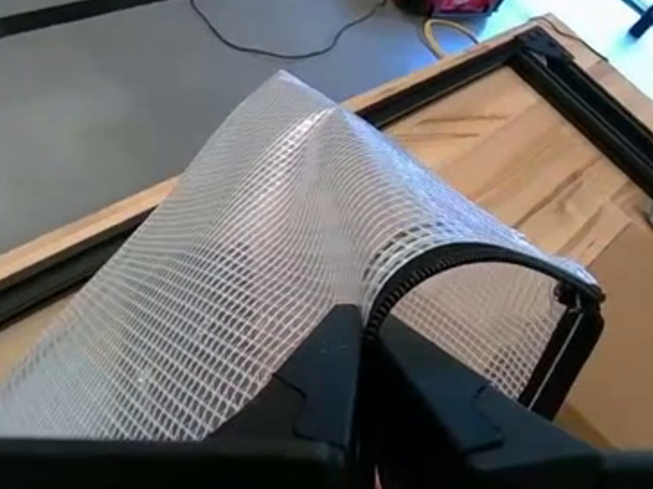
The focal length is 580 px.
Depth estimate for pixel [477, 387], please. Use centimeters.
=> ~7.4 centimeters.
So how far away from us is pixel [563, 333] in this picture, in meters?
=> ~0.130 meters.
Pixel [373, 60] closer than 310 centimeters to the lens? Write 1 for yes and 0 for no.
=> 1
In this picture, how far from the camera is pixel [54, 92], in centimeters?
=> ~141.0 centimeters.
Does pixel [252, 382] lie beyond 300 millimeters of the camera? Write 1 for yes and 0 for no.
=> 0
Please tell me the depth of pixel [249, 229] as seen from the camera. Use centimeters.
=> ~15.8 centimeters.
